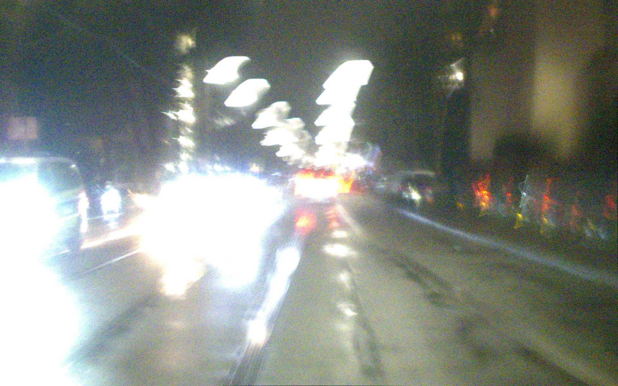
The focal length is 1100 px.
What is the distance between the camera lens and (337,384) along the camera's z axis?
7812 mm

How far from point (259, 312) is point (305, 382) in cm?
405

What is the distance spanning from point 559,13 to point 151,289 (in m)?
50.7

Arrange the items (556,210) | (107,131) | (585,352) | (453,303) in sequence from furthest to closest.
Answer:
(107,131) → (556,210) → (453,303) → (585,352)

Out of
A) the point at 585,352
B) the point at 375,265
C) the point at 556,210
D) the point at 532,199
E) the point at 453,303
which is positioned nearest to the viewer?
the point at 585,352

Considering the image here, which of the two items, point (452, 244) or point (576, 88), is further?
point (576, 88)

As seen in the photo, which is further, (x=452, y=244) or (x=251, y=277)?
(x=452, y=244)

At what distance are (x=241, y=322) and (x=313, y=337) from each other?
1081 mm

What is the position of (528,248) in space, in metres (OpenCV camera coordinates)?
(4.13, 1.11, 20.51)

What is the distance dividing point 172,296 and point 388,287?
2900 millimetres

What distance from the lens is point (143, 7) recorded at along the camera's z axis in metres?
51.4

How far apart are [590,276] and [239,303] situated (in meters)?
5.94

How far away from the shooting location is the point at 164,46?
170 ft

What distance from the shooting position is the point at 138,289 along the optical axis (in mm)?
14022

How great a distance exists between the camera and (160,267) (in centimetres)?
1718

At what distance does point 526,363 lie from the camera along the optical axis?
28.8 ft

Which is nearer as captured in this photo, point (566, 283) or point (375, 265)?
point (566, 283)

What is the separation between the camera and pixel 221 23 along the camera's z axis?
60173mm

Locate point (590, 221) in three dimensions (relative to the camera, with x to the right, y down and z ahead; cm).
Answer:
(647, 73, 2515)

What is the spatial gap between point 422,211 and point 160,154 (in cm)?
1994

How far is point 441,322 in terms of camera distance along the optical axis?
11.1 m

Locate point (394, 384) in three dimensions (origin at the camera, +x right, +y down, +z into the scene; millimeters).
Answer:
(617, 1363, 7742)

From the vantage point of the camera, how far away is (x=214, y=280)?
1506cm
